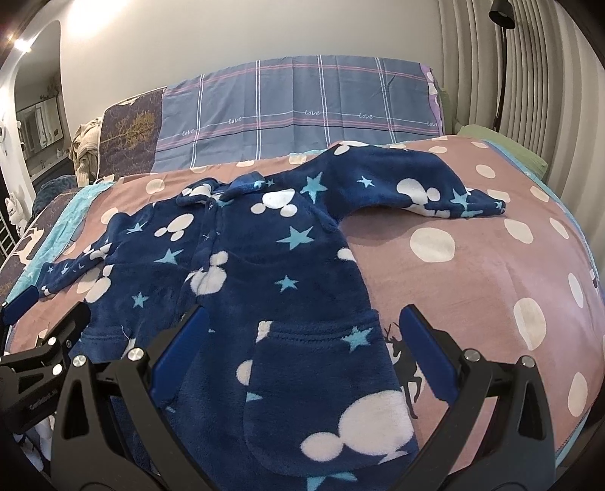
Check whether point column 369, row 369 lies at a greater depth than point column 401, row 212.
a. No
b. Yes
a
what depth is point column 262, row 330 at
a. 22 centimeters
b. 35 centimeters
a
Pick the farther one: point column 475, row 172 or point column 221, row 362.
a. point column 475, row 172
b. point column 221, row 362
a
